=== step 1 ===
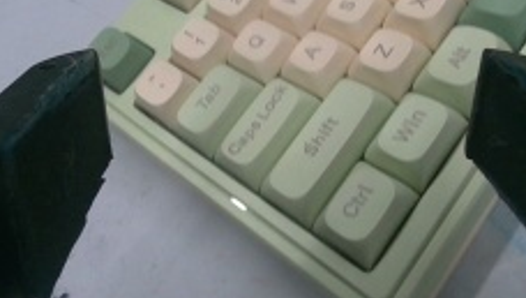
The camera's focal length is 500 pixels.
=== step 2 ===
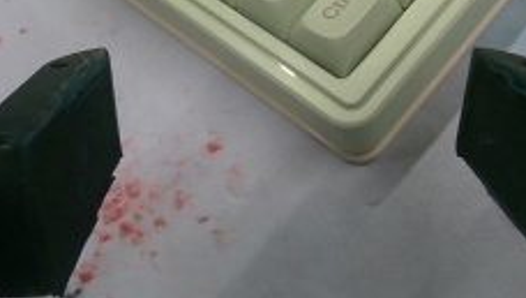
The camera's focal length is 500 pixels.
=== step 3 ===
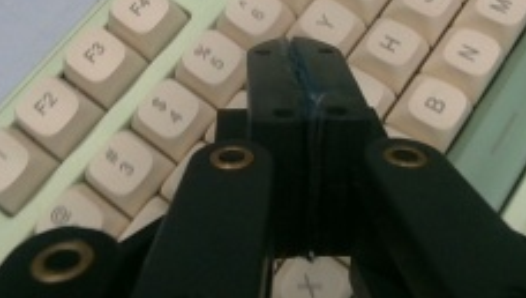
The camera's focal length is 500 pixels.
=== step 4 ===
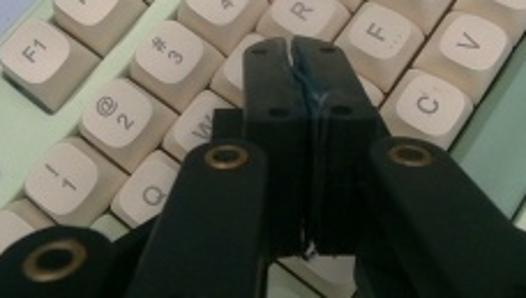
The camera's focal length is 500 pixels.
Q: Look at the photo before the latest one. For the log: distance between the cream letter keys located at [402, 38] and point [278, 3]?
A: 3.7 cm.
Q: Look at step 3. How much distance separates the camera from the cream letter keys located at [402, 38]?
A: 13.8 cm.
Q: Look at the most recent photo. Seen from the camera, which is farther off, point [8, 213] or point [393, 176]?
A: Point [8, 213].
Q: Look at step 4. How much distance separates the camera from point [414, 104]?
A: 11.2 cm.
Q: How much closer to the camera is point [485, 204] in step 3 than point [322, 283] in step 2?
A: 5.3 cm.
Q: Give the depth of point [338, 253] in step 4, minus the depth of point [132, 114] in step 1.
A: -7.8 cm.
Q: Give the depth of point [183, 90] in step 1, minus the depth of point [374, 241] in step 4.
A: 7.5 cm.
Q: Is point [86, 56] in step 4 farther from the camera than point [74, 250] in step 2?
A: Yes.
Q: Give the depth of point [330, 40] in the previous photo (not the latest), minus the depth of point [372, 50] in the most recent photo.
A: 2.4 cm.
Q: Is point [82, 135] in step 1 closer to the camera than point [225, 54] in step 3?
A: Yes.
